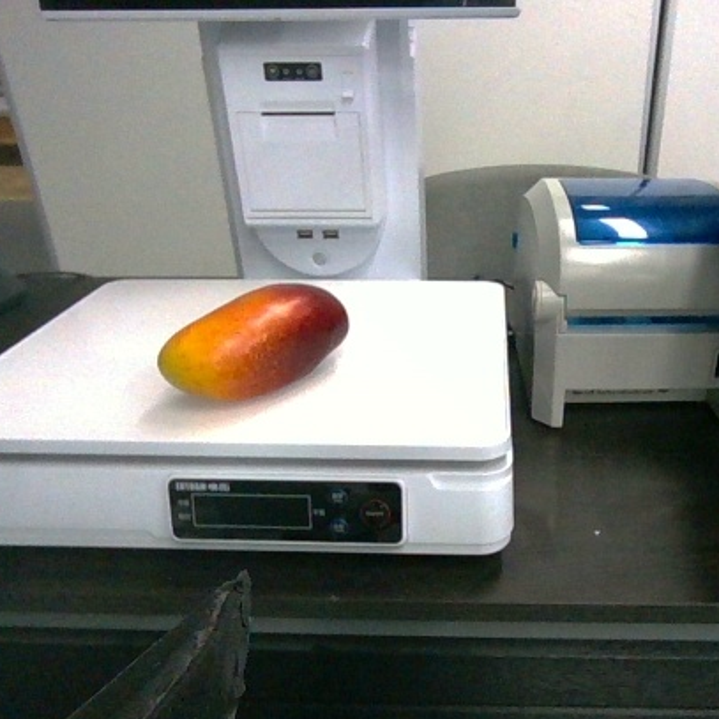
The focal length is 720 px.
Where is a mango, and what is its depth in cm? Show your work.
Position in the image: (264, 340)
Opposite edges: (173, 386), (339, 303)
Apparent size = sqrt((339 - 173)^2 + (386 - 303)^2) = 186 px
Physical size: about 11.1 cm
Depth = focal length * physical size / apparent size = 720 * 11.1 / 186 = 43.0 cm
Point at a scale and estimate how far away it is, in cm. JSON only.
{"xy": [62, 446], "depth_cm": 38.9}
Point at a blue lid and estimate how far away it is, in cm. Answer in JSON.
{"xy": [617, 211], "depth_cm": 52.9}
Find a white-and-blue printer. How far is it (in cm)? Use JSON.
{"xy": [640, 269], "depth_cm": 51.1}
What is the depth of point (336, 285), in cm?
61.1
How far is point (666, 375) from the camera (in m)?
0.558
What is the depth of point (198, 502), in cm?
39.5
